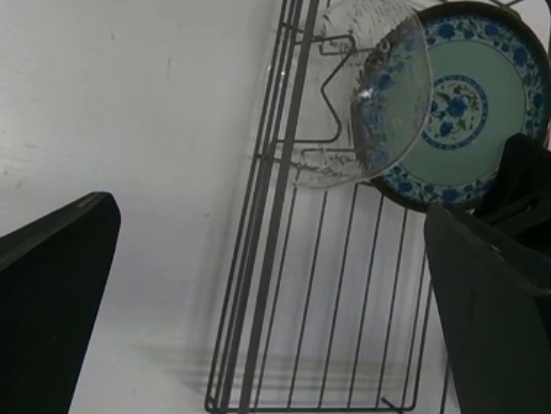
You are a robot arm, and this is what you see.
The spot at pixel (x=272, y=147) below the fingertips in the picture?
No

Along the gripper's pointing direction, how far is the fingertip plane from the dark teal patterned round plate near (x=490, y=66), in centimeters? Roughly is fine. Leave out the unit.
23

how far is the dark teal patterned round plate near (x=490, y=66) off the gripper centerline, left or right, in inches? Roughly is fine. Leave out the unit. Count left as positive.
-6

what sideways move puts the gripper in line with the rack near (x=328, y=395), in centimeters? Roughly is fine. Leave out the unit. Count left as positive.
-4

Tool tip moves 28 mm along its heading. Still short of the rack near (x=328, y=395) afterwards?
Yes

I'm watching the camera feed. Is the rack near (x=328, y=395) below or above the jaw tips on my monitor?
Below

